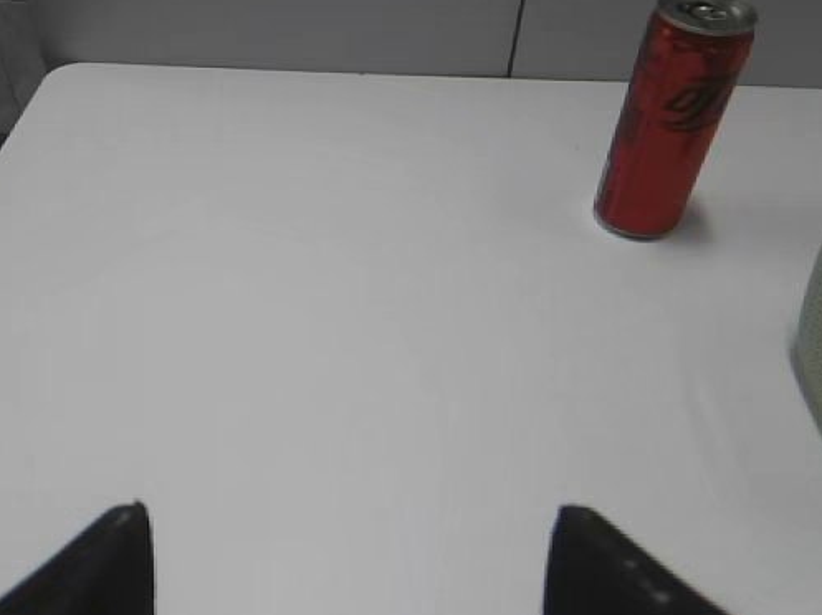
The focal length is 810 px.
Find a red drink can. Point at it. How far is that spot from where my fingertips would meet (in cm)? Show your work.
Where the fingertips would meet: at (348, 571), depth ≈ 12.0 cm
Red drink can: at (670, 114), depth ≈ 47.1 cm
Ahead = object depth - fingertip depth = 47.1 - 12.0 = 35.1 cm
Right of the fingertips ≈ 19.2 cm
Down from the fingertips ≈ -16.9 cm
Straight-line distance = sqrt(ahead^2 + right^2 + down^2) = sqrt(35.1^2 + 19.2^2 + (-16.9)^2) = 43.4 cm
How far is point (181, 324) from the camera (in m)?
0.487
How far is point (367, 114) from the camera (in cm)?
64.2
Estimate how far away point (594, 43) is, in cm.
65.0
